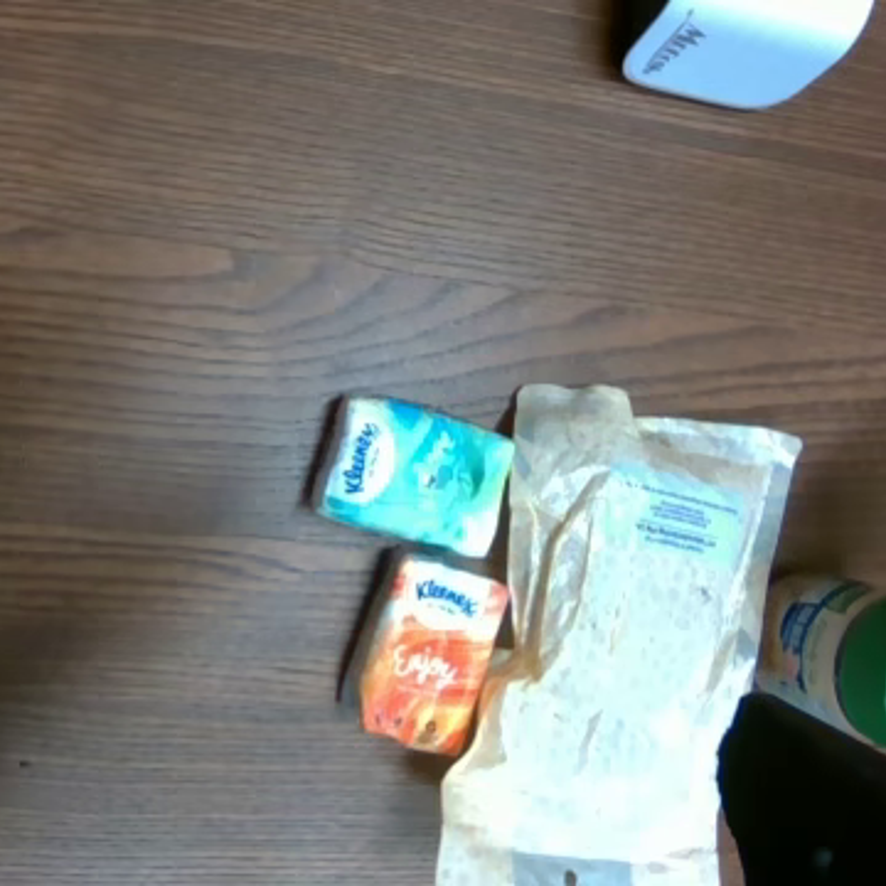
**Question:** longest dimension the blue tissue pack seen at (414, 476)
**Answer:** 7.5 centimeters

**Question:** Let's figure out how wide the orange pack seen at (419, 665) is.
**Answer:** 5.4 centimeters

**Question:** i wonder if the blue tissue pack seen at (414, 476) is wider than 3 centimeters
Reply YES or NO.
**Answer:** YES

